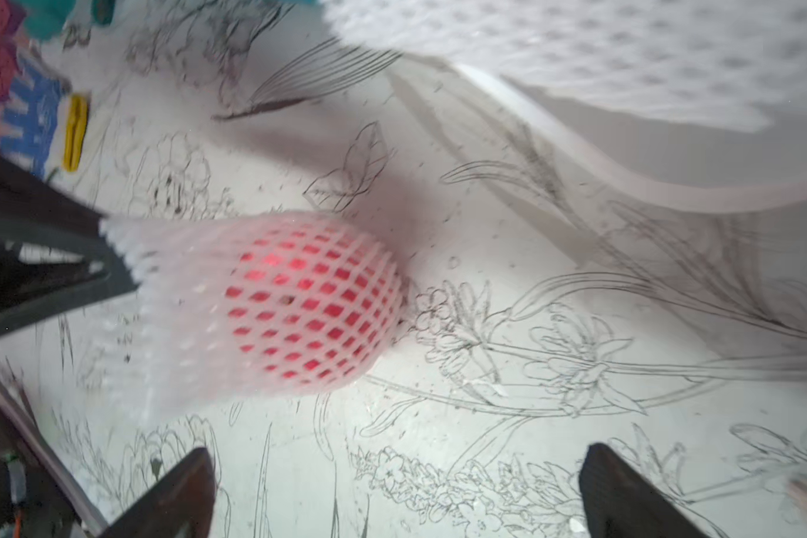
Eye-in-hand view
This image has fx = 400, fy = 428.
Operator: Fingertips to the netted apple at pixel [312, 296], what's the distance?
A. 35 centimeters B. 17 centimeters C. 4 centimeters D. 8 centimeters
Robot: D.
